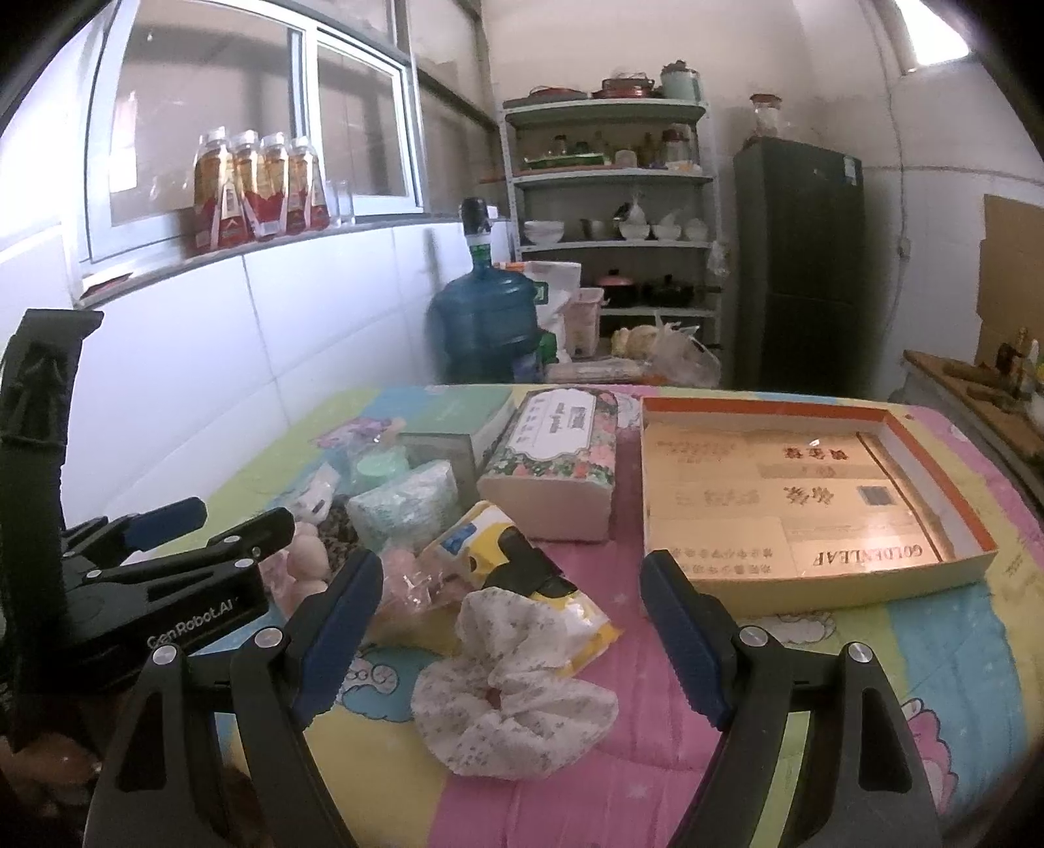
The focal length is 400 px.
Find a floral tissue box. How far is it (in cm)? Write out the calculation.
Pixel: (555, 470)
Opposite edges: (489, 460), (615, 466)
Apparent size = √((615 - 489)² + (466 - 460)²) = 126 px
Physical size ≈ 8.1 cm
Distance = focal length × physical size / apparent size = 400 × 8.1 / 126 = 25.7 cm
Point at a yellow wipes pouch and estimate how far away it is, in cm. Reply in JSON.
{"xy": [522, 575], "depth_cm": 19.0}
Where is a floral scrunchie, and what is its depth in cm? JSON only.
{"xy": [516, 711], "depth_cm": 13.3}
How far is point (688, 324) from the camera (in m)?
1.835
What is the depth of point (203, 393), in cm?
37.1
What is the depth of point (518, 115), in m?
1.432
